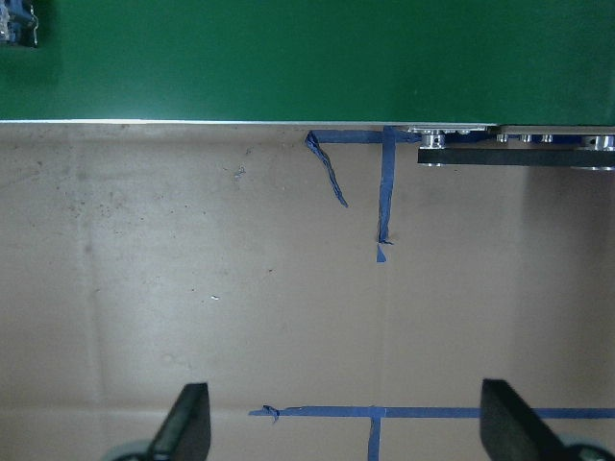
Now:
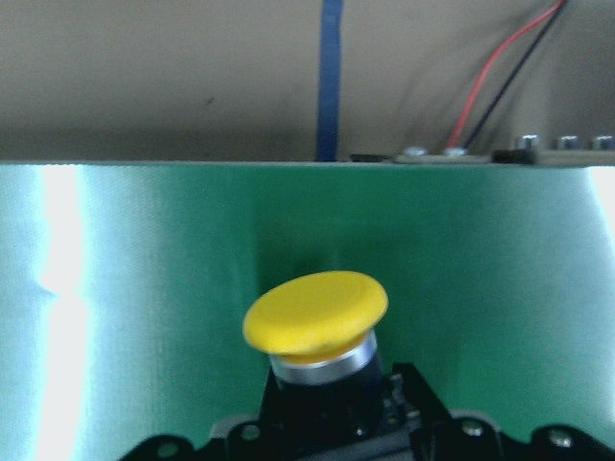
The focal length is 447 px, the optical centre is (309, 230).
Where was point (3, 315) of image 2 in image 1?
out of view
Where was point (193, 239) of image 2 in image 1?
out of view
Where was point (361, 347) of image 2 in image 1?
out of view
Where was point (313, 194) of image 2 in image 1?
out of view
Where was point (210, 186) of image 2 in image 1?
out of view
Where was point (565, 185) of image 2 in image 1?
out of view
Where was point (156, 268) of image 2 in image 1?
out of view
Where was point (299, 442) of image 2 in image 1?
out of view
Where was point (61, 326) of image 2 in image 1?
out of view
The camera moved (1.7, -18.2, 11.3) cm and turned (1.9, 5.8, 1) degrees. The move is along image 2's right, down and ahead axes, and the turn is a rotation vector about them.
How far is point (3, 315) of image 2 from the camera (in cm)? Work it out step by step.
Same point in image 1: out of view, so can't triangulate
Depth by eye ≈ 14.9 cm
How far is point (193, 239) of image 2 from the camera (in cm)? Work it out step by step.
Same point in image 1: out of view, so can't triangulate
Depth by eye ≈ 15.0 cm
